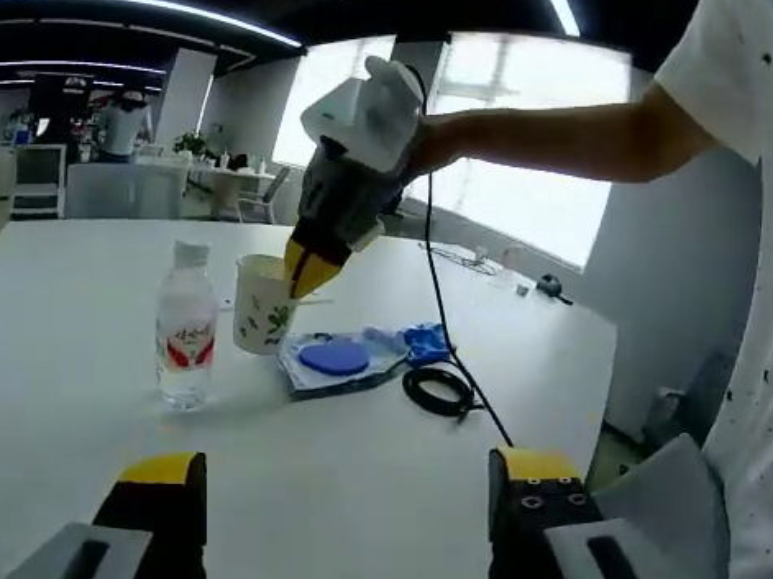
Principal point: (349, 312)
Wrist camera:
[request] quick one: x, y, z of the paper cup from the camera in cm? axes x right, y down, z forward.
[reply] -7.8, 0.1, 29.5
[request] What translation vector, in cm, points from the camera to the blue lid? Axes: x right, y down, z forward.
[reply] -1.9, 7.6, 48.6
